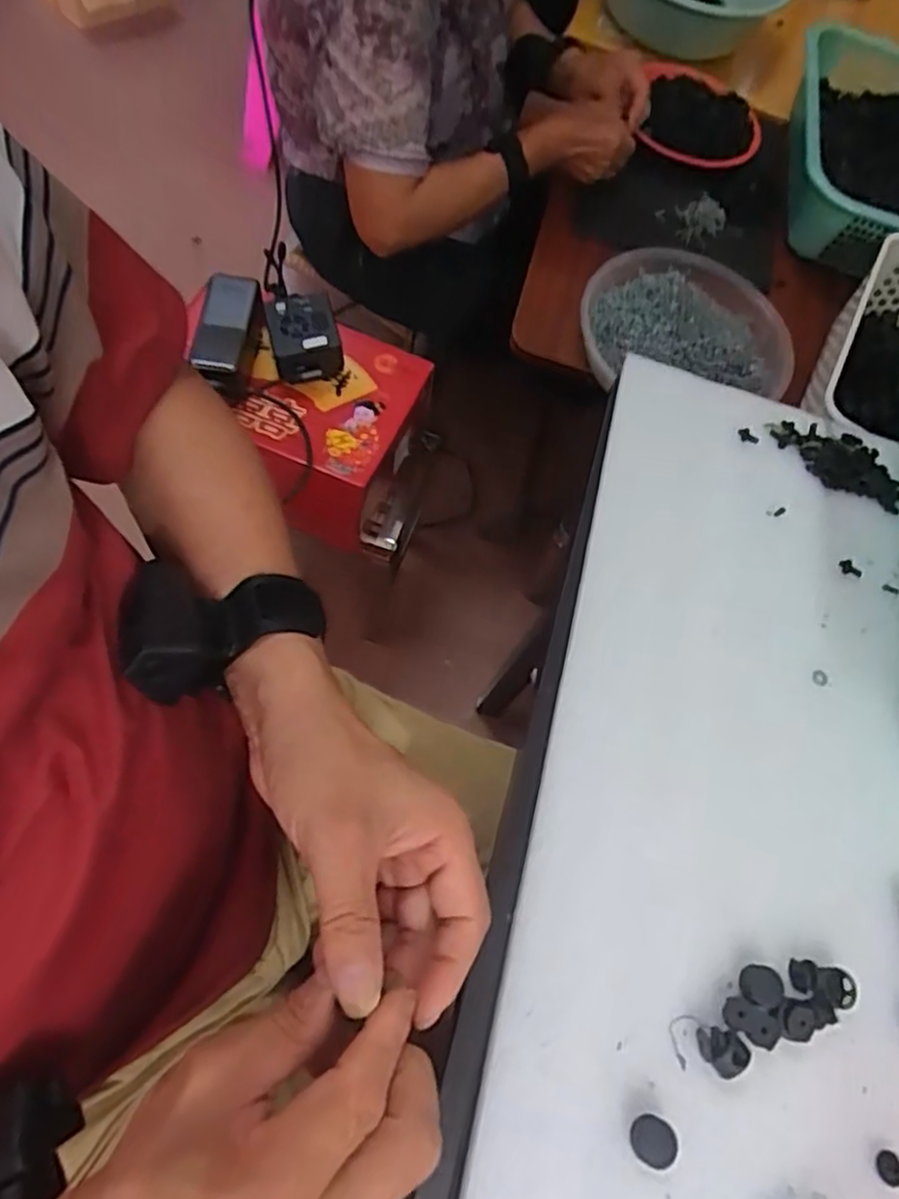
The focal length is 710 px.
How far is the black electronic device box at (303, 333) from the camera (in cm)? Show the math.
Opposite edges: (299, 294), (299, 383)
Physical size ≈ 9.8 cm
Apparent size = 383 - 294 = 89 px
Depth = focal length · physical size / apparent size = 710 · 9.8 / 89 = 78.2 cm
